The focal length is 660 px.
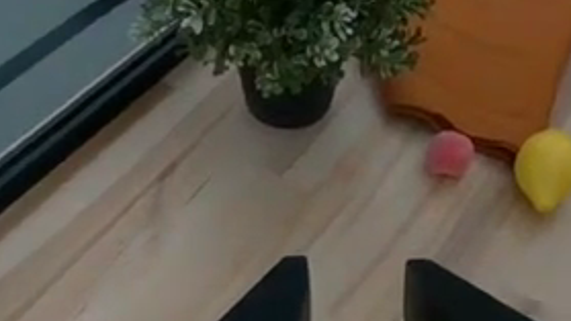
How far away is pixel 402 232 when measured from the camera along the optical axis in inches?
16.81

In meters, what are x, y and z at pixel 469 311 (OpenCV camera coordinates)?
(0.023, 0.019, 0.082)

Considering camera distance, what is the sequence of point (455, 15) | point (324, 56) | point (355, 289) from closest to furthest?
1. point (324, 56)
2. point (355, 289)
3. point (455, 15)

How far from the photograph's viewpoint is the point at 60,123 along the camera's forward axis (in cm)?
47.1

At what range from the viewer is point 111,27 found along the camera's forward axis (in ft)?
6.462

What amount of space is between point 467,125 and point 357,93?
0.089 m

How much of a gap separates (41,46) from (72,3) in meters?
0.209

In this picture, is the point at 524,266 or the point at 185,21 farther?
the point at 524,266

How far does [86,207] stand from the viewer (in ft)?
1.444

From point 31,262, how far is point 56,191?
2.22 inches

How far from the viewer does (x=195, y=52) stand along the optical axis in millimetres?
378

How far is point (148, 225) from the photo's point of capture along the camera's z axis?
43.0 centimetres

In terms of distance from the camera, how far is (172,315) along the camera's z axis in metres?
0.388

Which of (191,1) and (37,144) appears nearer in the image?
(191,1)

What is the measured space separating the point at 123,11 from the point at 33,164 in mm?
1665

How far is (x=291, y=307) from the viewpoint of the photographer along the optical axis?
0.085m

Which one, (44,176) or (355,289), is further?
(44,176)

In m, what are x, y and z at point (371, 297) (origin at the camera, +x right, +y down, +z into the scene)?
(0.052, 0.083, 0.396)

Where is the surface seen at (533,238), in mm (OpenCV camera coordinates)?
(160, 50, 422)

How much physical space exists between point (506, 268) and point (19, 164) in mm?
326

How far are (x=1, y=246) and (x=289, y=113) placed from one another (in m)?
0.210

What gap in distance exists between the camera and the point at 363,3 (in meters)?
0.358

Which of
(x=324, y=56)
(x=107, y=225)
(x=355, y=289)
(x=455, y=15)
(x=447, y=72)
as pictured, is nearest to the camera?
(x=324, y=56)
